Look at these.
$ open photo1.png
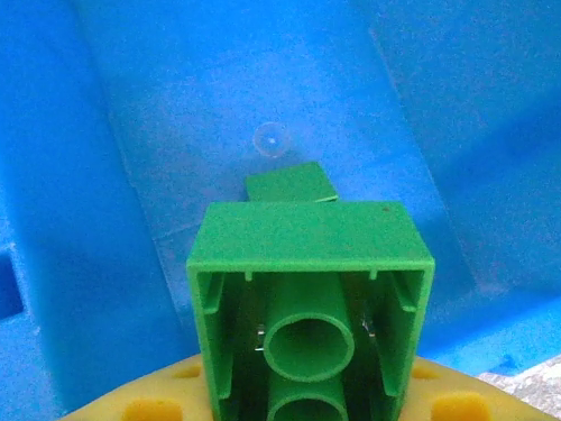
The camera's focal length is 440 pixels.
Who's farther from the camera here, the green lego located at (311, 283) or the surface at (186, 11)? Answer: Depth comparison of the green lego located at (311, 283) and the surface at (186, 11): the farther is the surface at (186, 11).
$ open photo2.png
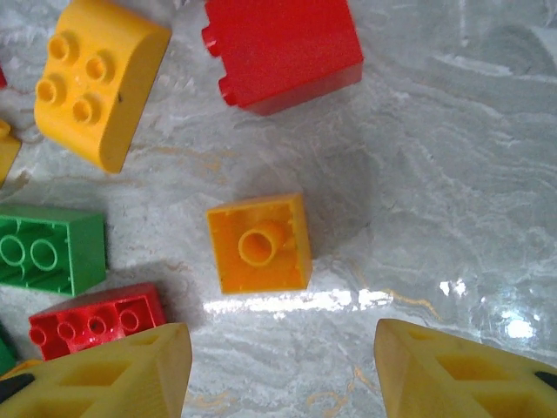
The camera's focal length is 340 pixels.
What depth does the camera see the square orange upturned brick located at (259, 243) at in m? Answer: From the viewpoint of this photo, the square orange upturned brick located at (259, 243) is 0.122 m away.
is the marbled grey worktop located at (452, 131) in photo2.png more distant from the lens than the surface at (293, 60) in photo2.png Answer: Yep
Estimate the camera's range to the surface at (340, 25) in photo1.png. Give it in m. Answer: The z-distance from the camera to the surface at (340, 25) in photo1.png is 0.208 m.
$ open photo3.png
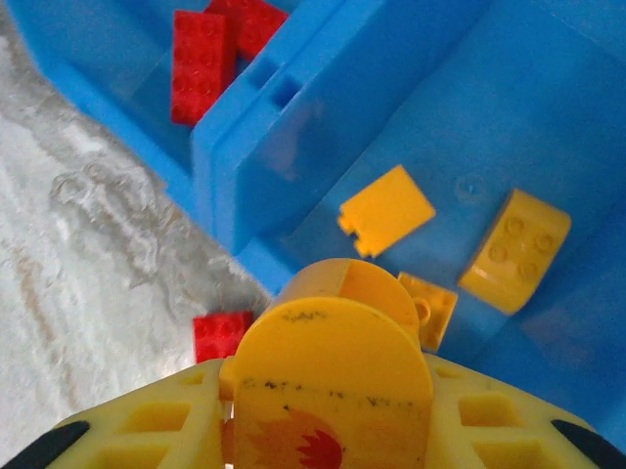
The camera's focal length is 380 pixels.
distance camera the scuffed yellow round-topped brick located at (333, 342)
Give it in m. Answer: In this image, the depth of the scuffed yellow round-topped brick located at (333, 342) is roughly 0.068 m.
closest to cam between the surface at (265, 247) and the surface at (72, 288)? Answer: Of the surface at (72, 288) and the surface at (265, 247), the one nearer the lens is the surface at (265, 247).
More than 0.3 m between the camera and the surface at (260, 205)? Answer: Nope
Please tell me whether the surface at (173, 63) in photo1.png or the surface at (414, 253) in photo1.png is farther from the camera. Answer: Seen from the camera, of the surface at (173, 63) in photo1.png and the surface at (414, 253) in photo1.png the further one is the surface at (173, 63) in photo1.png.
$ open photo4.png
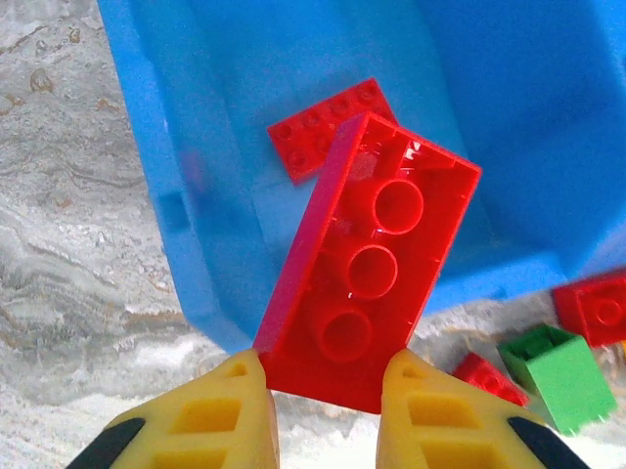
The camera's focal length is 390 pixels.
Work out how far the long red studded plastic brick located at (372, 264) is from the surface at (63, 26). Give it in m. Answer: The 3D distance between the long red studded plastic brick located at (372, 264) and the surface at (63, 26) comes to 0.255 m.
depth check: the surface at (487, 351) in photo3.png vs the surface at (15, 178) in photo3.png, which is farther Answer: Seen from the camera, of the surface at (487, 351) in photo3.png and the surface at (15, 178) in photo3.png the further one is the surface at (15, 178) in photo3.png.
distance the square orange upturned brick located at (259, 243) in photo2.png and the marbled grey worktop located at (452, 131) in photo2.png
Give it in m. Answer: Going straight from the square orange upturned brick located at (259, 243) in photo2.png to the marbled grey worktop located at (452, 131) in photo2.png covers 0.078 m.
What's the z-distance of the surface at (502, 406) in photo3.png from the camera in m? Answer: Judging by eye, the surface at (502, 406) in photo3.png is 0.067 m from the camera.
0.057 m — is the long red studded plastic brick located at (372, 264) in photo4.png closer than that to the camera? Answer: Nope
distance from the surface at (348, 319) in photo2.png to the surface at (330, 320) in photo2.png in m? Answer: Measured in 3D, the distance from the surface at (348, 319) in photo2.png to the surface at (330, 320) in photo2.png is 0.007 m.
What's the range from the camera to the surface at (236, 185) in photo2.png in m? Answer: The surface at (236, 185) in photo2.png lies at roughly 0.138 m from the camera.
